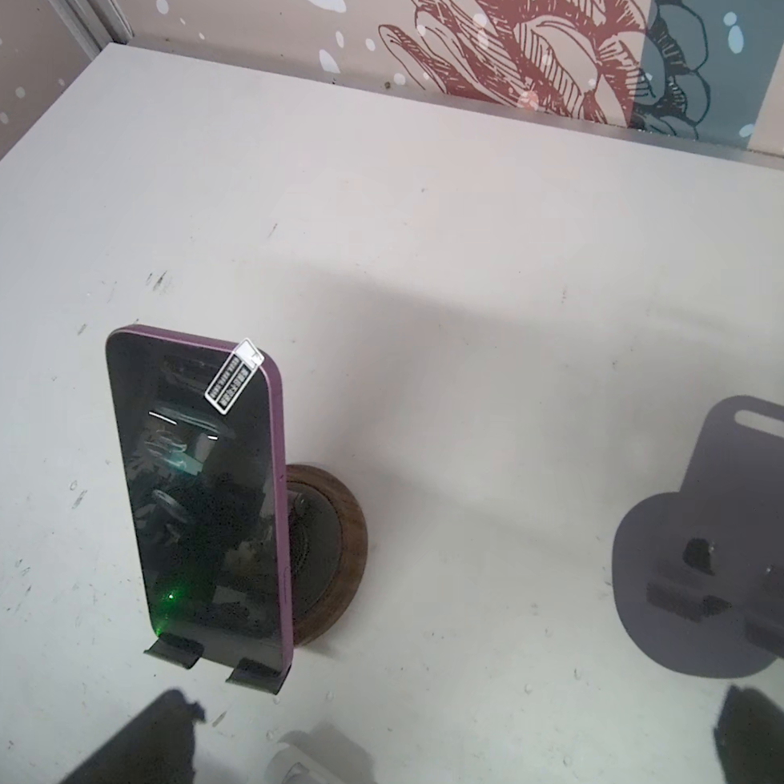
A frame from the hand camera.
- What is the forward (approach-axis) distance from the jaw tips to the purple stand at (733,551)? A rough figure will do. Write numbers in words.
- Ten centimetres
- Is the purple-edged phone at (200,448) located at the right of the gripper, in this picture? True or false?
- False
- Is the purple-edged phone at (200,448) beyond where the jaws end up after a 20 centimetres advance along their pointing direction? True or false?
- False
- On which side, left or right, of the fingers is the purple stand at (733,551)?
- Right
